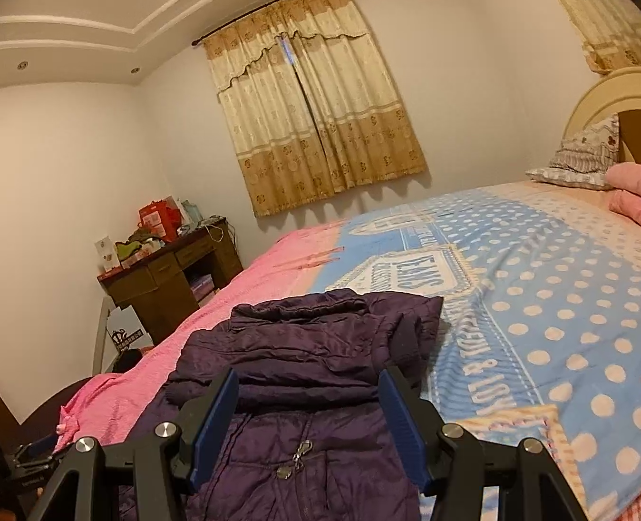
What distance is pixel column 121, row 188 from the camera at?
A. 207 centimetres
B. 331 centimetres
A. 207 centimetres
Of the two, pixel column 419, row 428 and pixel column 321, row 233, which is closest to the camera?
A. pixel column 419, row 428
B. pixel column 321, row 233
A. pixel column 419, row 428
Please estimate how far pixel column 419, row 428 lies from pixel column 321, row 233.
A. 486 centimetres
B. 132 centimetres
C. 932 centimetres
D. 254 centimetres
B. 132 centimetres
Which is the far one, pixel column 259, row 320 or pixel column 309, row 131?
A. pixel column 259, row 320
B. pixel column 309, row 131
B. pixel column 309, row 131
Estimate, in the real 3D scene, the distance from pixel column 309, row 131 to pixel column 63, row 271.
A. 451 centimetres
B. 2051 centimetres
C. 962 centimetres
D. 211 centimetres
D. 211 centimetres
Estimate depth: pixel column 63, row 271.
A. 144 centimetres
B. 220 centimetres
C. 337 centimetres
A. 144 centimetres
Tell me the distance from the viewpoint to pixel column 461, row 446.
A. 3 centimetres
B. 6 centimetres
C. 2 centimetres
B. 6 centimetres
